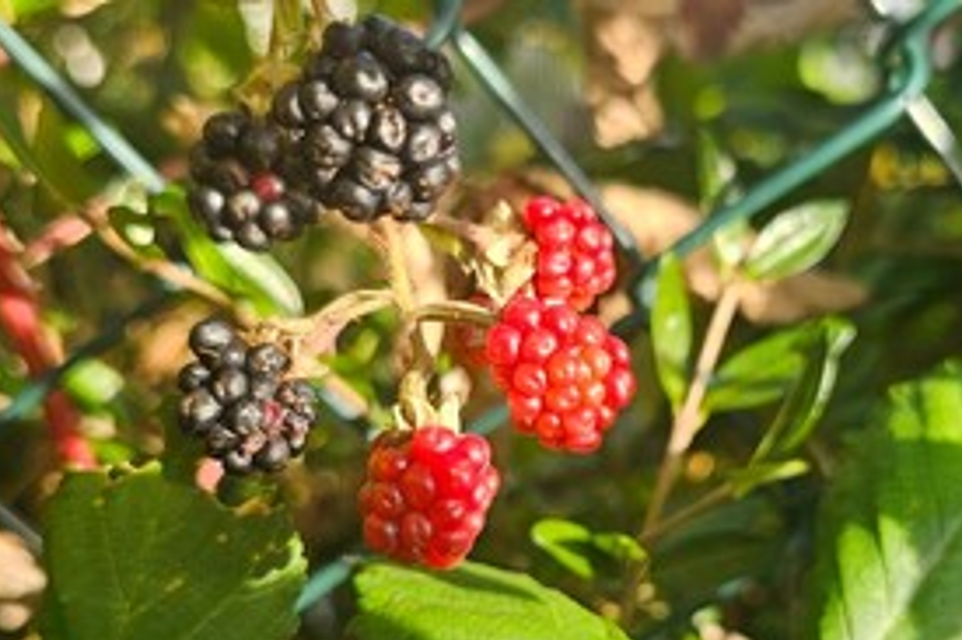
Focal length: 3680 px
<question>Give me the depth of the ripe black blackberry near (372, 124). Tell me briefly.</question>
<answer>Around 0.378m.</answer>
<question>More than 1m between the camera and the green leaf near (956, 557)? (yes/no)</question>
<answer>no</answer>
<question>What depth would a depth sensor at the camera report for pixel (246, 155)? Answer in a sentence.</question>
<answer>Pixel (246, 155) sits about 0.384m away.</answer>
